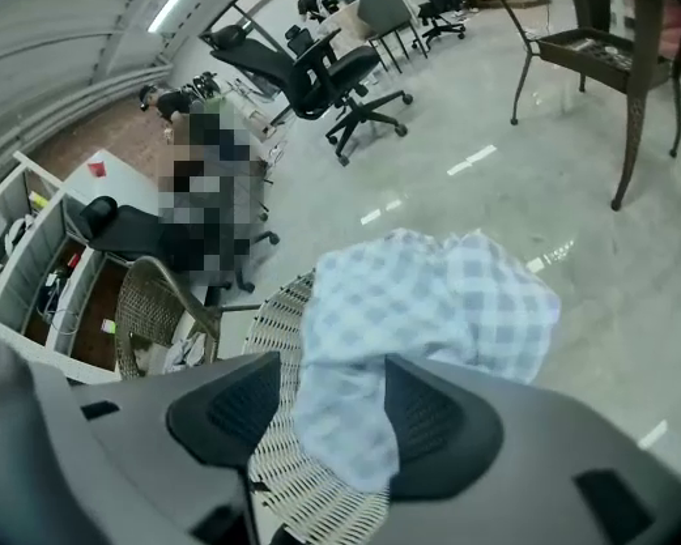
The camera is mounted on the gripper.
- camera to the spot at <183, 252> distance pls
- 90 cm.
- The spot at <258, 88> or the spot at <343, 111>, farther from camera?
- The spot at <258, 88>.
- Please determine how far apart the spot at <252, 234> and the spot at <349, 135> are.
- 99 cm.
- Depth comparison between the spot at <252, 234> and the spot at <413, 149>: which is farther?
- The spot at <252, 234>.
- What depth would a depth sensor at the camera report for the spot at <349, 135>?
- 107 cm.
